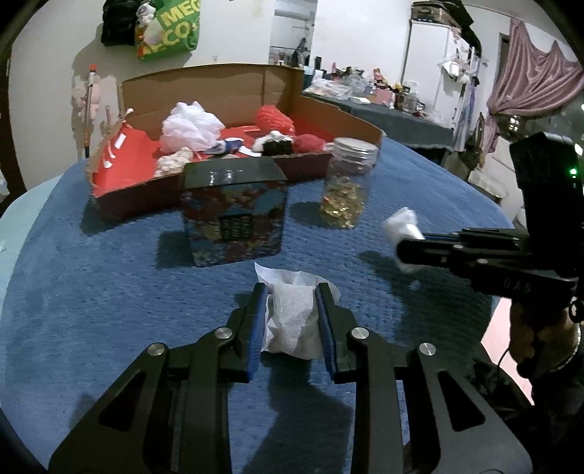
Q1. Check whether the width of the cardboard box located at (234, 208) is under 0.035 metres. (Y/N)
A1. N

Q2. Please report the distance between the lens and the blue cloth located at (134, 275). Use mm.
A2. I'd estimate 136 millimetres.

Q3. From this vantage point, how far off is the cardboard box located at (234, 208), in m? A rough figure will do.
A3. It's about 0.13 metres away.

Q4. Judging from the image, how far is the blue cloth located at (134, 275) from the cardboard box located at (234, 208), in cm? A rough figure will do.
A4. The distance is about 9 centimetres.

